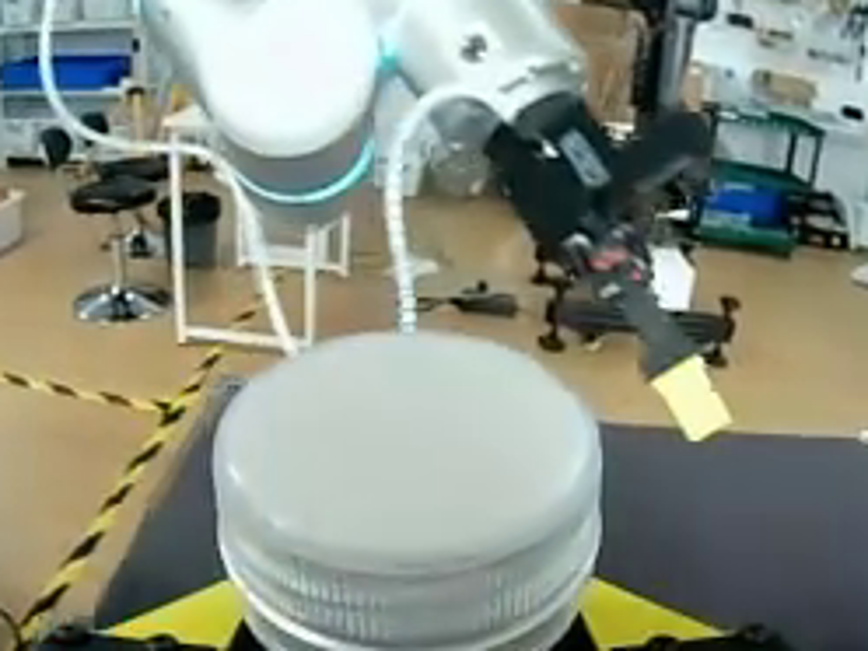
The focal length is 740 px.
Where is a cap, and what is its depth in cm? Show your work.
Position in the image: (404, 477)
Opposite edges: (218, 516), (596, 516)
Apparent size = 596 - 218 = 378 px
Actual size ~ 4.0 cm
Distance = focal length * actual size / apparent size = 740 * 4.0 / 378 = 7.8 cm
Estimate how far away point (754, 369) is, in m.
2.562
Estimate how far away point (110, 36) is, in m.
3.840
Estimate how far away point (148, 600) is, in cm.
43.0
